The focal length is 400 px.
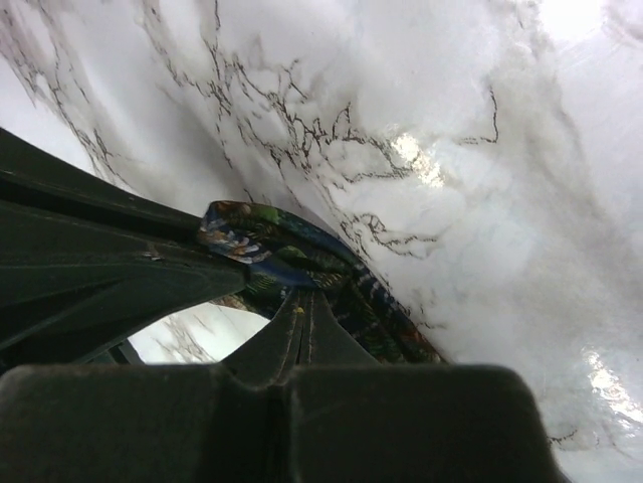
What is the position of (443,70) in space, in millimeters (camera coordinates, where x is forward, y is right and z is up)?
(112, 34, 49)

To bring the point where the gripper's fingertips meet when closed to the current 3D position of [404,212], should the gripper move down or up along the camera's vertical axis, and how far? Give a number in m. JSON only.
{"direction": "up", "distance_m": 0.030}

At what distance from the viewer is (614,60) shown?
9.2 centimetres

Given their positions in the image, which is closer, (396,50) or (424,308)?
(396,50)

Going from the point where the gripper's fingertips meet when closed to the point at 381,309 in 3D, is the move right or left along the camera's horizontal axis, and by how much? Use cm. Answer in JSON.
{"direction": "right", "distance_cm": 2.7}

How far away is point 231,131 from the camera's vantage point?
0.159 m

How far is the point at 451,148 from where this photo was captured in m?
0.118

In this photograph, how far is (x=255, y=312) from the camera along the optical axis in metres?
0.155

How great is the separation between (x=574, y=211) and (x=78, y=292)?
5.43 inches

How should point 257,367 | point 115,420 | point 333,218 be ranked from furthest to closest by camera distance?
1. point 333,218
2. point 257,367
3. point 115,420

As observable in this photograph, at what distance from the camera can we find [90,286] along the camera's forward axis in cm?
10.9

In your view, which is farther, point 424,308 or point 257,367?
point 424,308

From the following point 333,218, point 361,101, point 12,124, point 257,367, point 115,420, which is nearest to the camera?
point 115,420

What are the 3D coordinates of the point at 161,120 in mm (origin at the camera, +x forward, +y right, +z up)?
(177, -74, 56)

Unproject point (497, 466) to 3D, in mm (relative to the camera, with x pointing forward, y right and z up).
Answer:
(29, 13, -16)

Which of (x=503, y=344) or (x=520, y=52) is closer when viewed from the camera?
(x=520, y=52)

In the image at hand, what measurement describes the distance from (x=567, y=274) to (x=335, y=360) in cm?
7.6

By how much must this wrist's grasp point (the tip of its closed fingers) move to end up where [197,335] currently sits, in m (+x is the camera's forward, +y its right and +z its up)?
(0.070, -0.064, -0.031)

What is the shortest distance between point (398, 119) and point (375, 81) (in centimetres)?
1.4

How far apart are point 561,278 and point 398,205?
0.174 feet

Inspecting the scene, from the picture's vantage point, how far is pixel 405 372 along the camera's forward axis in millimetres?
33

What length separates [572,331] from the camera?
0.117 m

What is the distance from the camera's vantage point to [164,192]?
0.193 metres

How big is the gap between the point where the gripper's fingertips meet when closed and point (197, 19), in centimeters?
11.3

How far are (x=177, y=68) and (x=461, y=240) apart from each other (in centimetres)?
13.2

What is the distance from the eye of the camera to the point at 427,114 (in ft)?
0.387

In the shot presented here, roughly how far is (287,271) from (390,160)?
5.0 centimetres
